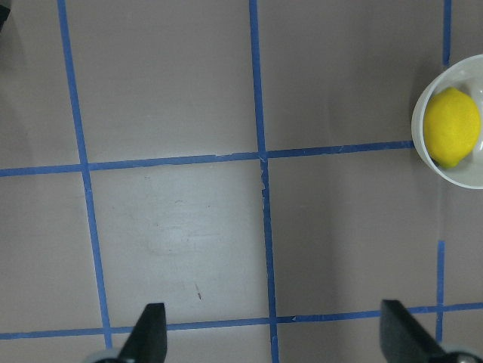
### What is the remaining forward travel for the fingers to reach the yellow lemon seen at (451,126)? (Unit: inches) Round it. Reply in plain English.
The forward offset of the yellow lemon seen at (451,126) from the gripper's fingertips along the gripper's pointing direction is 10in.

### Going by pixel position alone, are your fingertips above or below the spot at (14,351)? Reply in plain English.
In the picture, the fingertips are above the spot at (14,351).

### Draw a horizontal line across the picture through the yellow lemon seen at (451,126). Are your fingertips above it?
No.

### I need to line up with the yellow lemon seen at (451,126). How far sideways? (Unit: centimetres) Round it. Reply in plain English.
The TCP must translate sideways to align with the yellow lemon seen at (451,126), by 22cm to the right.

